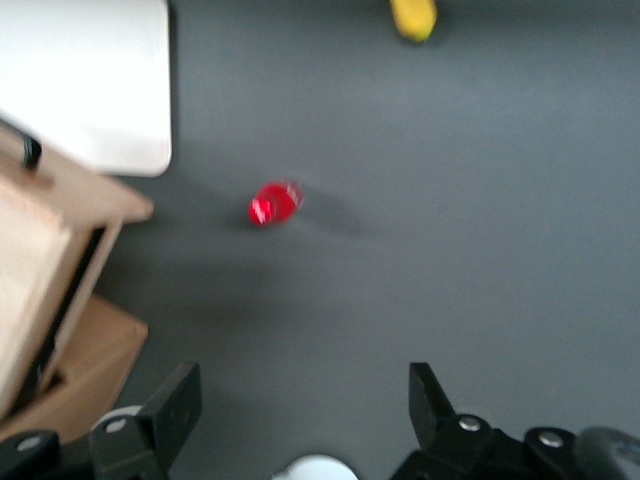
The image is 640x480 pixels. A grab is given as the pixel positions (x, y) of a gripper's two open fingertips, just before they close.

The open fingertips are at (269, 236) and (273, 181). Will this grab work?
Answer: Yes

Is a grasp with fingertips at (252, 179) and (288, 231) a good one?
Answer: Yes

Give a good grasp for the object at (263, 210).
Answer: [[258, 187], [281, 223]]

